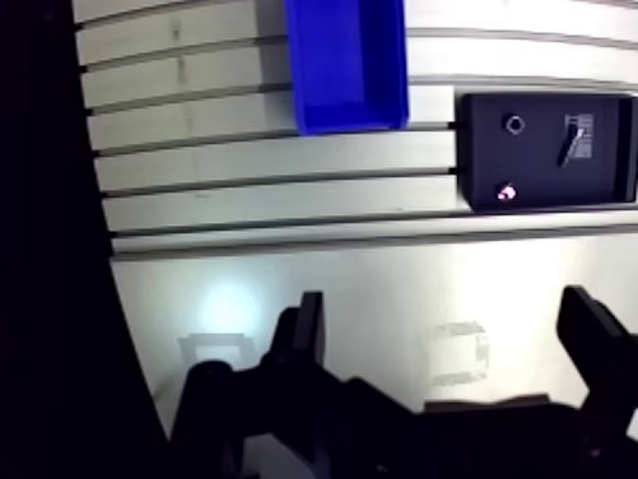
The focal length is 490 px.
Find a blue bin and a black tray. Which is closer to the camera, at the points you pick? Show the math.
Blue bin: at (347, 120), depth ≈ 46.3 cm
Black tray: at (609, 178), depth ≈ 52.3 cm
Comparison: 46.3 < 52.3
Closer to the camera: blue bin
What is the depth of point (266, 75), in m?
0.476
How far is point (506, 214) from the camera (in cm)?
54.0
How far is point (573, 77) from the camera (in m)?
0.483
